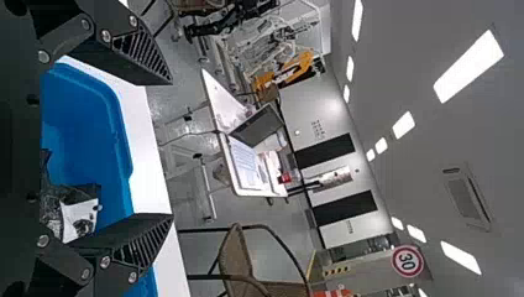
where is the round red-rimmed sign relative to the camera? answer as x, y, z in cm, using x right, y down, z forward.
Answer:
(218.9, 172.0, 413.5)
